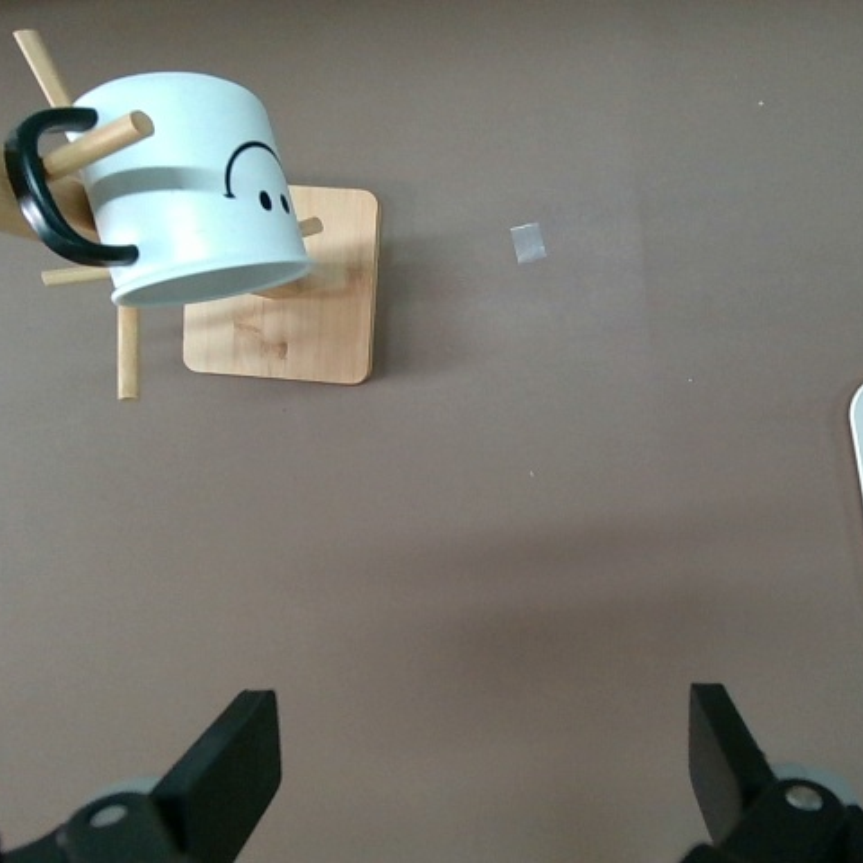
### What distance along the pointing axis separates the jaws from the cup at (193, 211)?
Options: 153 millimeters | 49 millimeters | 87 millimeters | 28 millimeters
153 millimeters

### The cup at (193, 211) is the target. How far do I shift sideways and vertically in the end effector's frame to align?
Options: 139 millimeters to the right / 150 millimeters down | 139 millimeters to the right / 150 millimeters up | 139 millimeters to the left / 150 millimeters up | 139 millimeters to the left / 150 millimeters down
139 millimeters to the left / 150 millimeters up

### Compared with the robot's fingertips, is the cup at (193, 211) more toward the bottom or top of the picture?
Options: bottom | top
top

